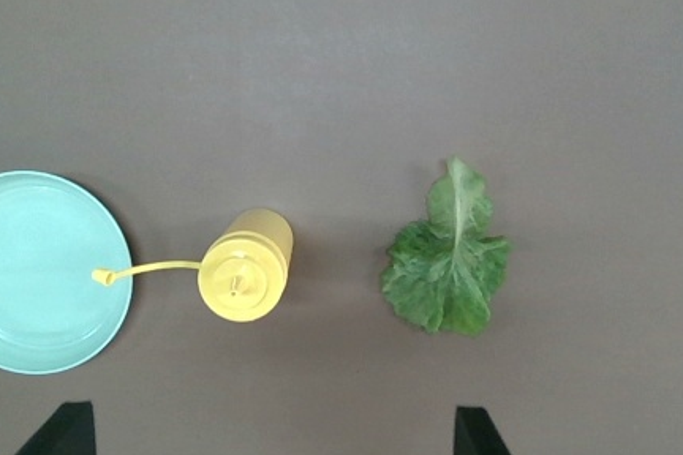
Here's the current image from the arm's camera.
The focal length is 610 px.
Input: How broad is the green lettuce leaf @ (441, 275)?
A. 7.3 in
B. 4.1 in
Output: B
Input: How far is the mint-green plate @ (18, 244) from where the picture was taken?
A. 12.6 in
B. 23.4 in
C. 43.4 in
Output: B
